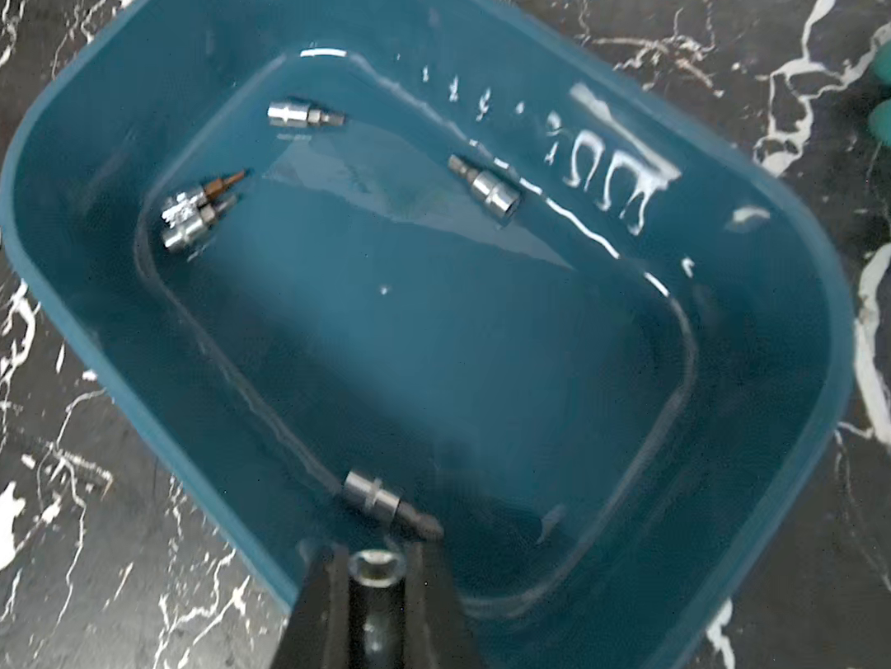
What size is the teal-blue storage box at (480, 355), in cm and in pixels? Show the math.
Actual span ≈ 24.9 cm
Opposite edges: (53, 81), (767, 540)
Span in the image = √((767 − 53)² + (540 − 81)²) = 849 px
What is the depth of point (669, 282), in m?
0.202
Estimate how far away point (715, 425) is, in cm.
17.9
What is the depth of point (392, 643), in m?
0.078
